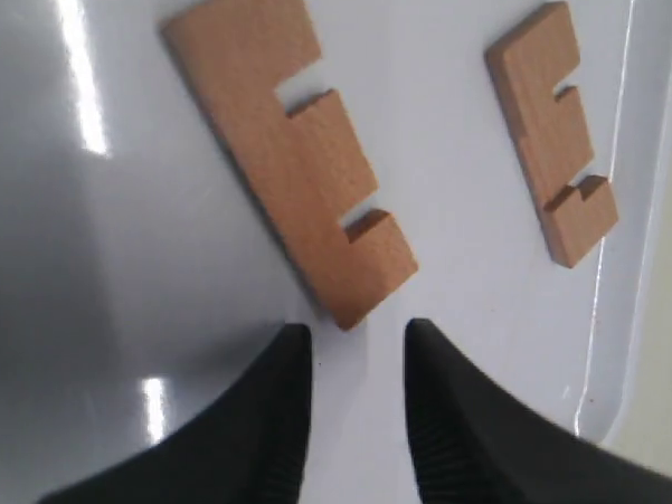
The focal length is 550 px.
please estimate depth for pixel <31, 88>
0.087 metres

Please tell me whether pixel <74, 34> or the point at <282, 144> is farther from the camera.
the point at <282, 144>

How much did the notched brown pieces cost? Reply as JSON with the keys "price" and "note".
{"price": null, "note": "The price can't be told from the photo."}

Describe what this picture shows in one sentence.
Two brown notched pieces lie on a shiny, pale tray-like surface, with the dark fingers of a gripper at the bottom edge.

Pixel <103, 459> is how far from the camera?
0.114 metres

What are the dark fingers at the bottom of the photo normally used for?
Gripping and picking things up

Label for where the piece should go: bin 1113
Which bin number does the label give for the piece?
The label gives bin 1113.

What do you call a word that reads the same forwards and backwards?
A palindrome

